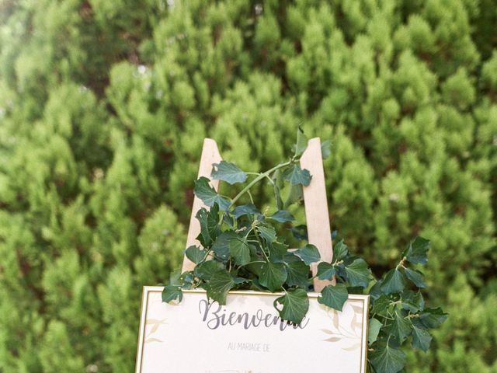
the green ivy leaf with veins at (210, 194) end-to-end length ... 0.07m
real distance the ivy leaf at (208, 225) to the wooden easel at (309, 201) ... 0.19m
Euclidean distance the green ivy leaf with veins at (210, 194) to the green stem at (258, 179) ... 0.13m
